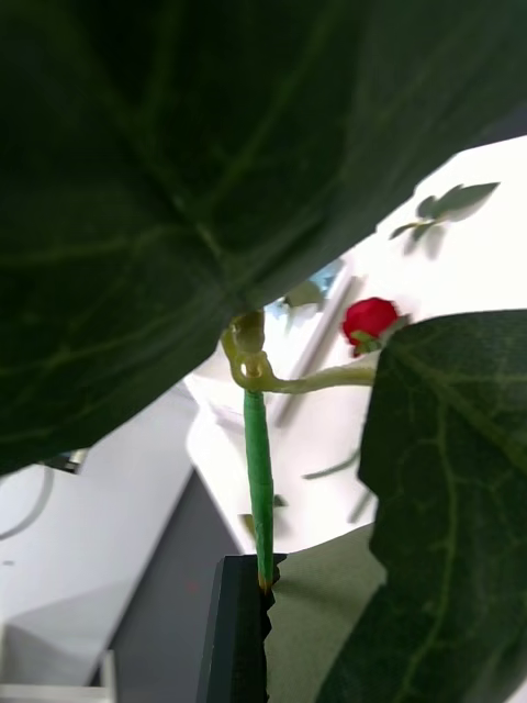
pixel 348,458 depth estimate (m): 0.601
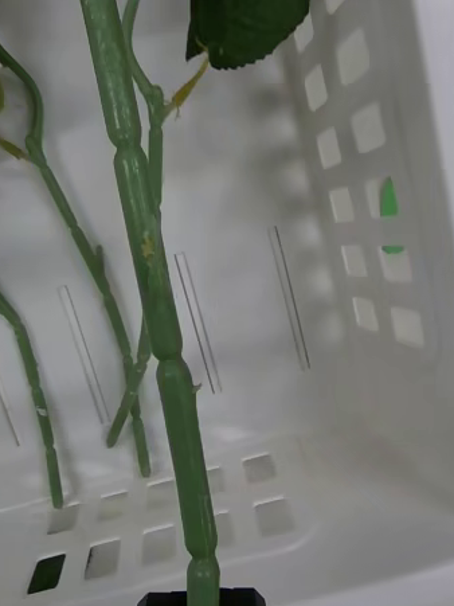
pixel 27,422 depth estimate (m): 0.261
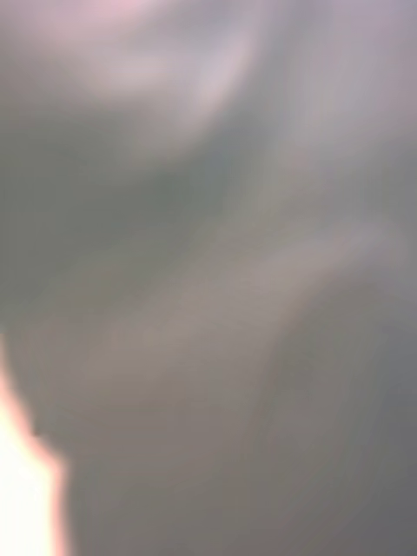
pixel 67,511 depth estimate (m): 0.283
